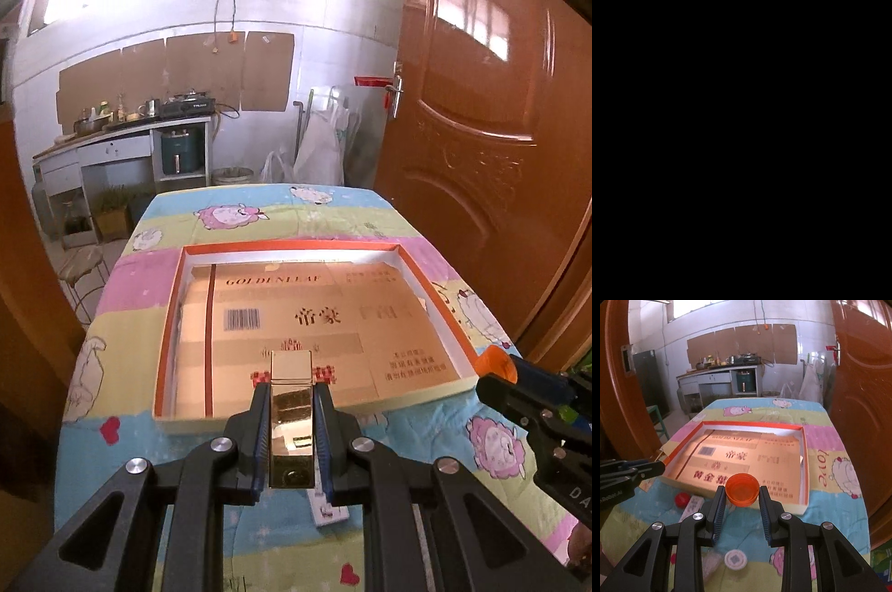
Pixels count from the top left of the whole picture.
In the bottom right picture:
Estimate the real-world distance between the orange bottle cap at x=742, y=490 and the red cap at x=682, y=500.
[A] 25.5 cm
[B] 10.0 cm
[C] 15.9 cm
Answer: C
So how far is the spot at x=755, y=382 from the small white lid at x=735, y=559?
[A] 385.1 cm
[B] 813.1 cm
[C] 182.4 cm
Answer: C
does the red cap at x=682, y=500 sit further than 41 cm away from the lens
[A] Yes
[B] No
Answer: B
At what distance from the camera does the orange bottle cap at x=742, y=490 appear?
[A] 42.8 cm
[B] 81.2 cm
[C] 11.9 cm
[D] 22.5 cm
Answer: C
